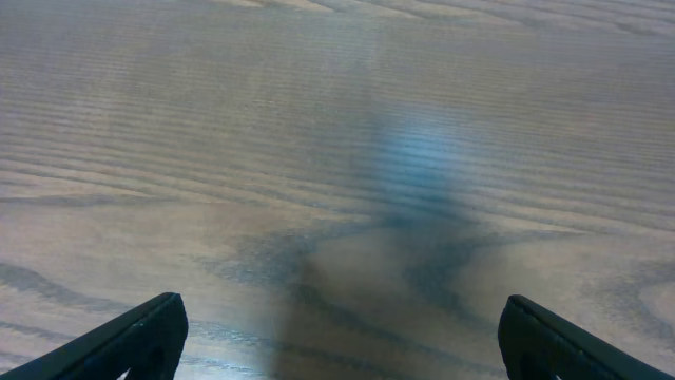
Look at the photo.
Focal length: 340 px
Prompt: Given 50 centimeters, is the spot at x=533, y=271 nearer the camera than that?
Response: yes

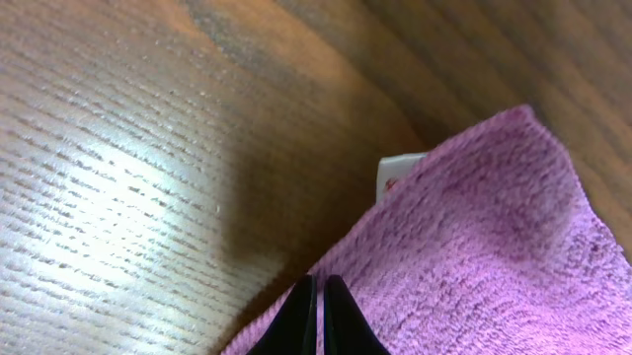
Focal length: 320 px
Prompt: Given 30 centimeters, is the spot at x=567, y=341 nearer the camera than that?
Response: yes

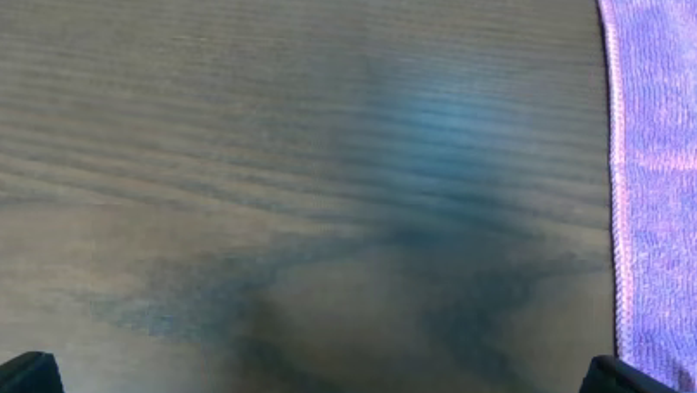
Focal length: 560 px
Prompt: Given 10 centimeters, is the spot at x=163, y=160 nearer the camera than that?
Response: no

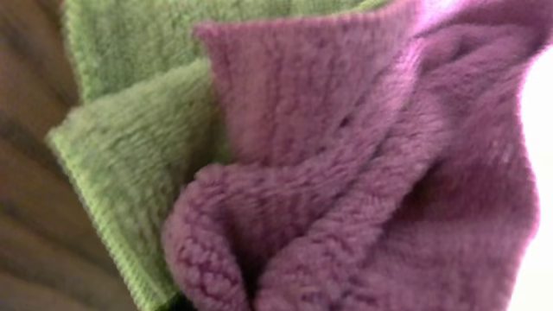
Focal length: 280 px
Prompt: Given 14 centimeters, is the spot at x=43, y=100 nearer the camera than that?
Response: yes

